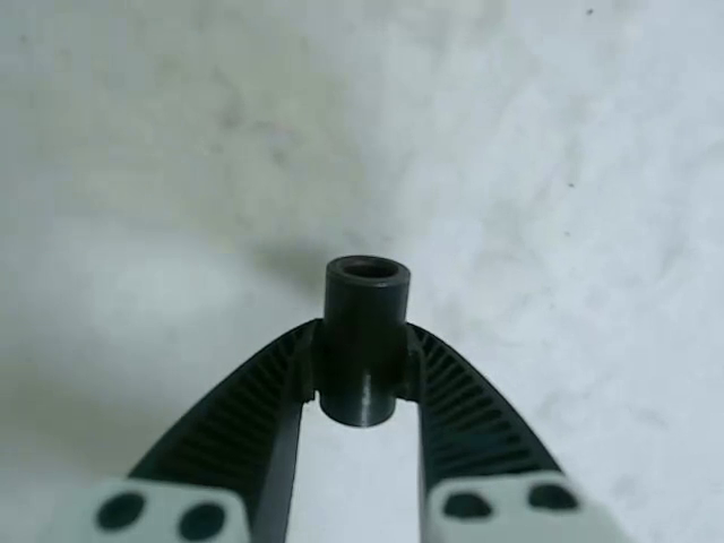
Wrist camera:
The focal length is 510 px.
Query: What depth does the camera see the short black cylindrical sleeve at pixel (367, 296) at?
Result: Depth: 0.112 metres.
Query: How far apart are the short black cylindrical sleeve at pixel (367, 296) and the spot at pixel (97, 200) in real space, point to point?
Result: About 0.077 metres, straight-line.
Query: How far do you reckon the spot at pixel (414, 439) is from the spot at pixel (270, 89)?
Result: Looks like 0.108 metres.
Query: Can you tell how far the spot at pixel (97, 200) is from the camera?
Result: 0.133 metres or so.
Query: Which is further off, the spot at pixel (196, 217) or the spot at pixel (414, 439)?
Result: The spot at pixel (414, 439) lies farther out.
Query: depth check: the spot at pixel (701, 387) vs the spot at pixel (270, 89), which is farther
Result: The spot at pixel (701, 387) is further away.
